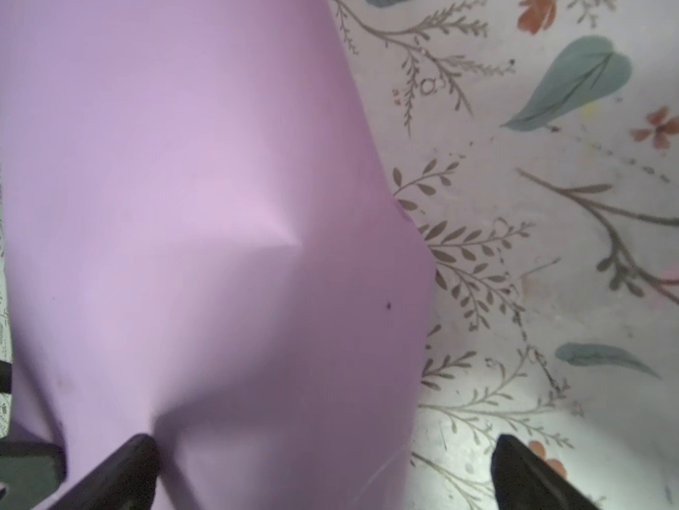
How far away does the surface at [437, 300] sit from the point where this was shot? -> 5 in
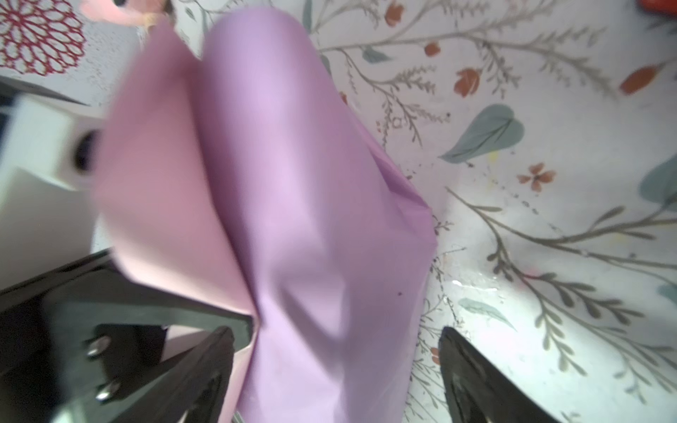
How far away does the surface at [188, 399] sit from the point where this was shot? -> 3 in
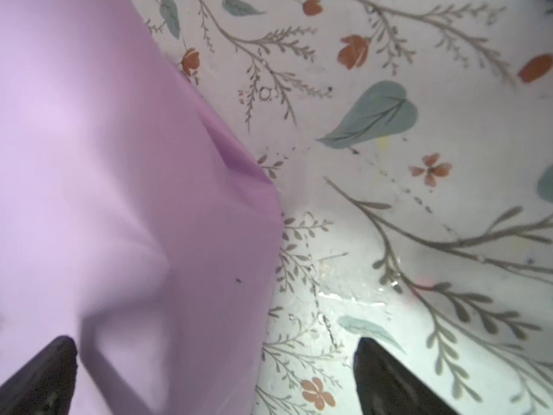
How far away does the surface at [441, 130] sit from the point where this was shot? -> 5 in
